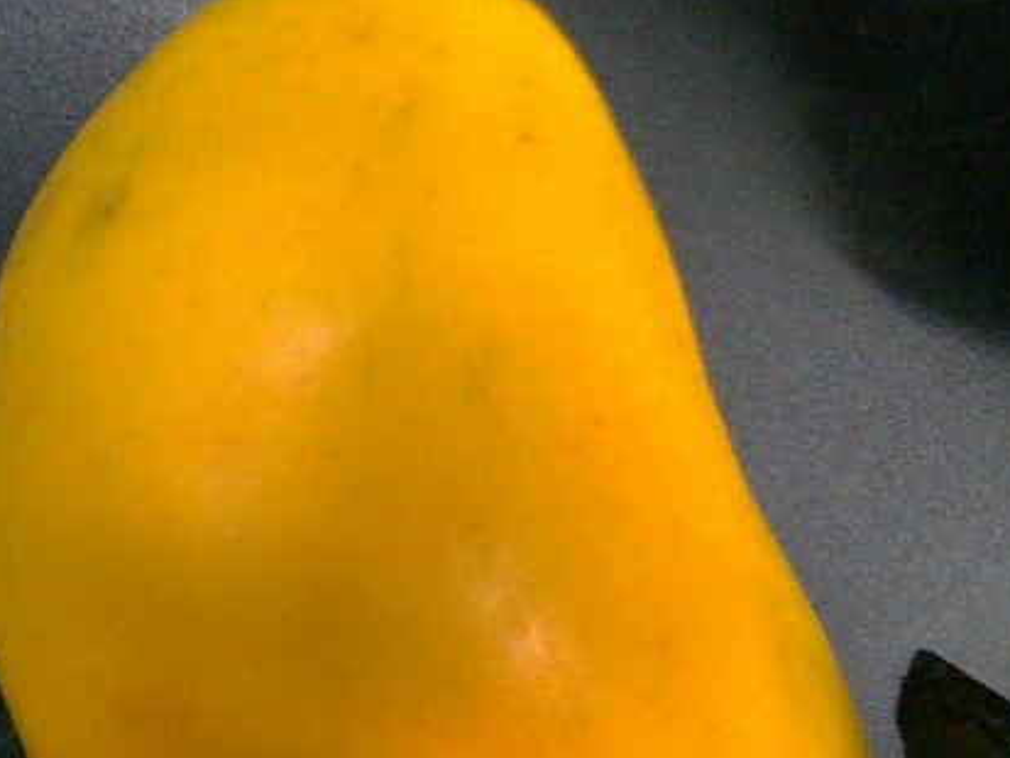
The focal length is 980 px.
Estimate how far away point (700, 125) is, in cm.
10.4
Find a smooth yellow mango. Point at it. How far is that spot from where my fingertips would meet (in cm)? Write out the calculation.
Where the fingertips would meet: at (495, 675), depth ≈ 10.0 cm
Smooth yellow mango: at (397, 517), depth ≈ 6.0 cm
Ahead = object depth − fingertip depth = 6.0 − 10.0 = -4.0 cm
Right of the fingertips ≈ -0.9 cm
Down from the fingertips ≈ -1.9 cm
Straight-line distance = √(ahead² + right² + down²) = √((-4.0)² + (-0.9)² + (-1.9)²) = 4.5 cm
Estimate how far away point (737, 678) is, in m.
0.066
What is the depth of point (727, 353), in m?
0.113
